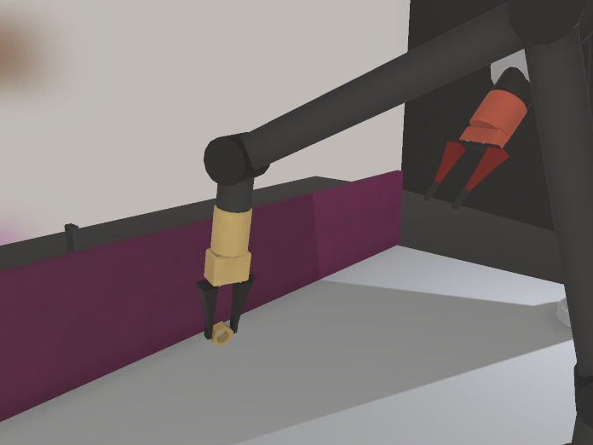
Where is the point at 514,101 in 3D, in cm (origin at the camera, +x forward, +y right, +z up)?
(78.7, 33.1, 18.3)

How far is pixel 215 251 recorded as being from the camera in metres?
0.728

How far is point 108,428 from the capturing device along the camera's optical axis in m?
0.717

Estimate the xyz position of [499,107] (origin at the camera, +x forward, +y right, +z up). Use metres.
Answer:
(0.788, 0.309, 0.174)

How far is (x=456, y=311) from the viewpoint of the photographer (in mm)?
1071

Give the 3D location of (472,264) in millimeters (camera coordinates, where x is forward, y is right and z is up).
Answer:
(1338, 458, -110)

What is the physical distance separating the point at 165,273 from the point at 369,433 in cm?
43.6

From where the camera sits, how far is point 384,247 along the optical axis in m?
1.448

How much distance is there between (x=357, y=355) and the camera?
905 millimetres

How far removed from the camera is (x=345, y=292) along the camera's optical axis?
116.8 centimetres

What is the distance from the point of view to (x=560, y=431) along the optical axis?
27.75 inches

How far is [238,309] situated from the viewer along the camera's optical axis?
79.2 centimetres

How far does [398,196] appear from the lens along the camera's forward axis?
57.19 inches

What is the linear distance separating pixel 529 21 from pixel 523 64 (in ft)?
1.088
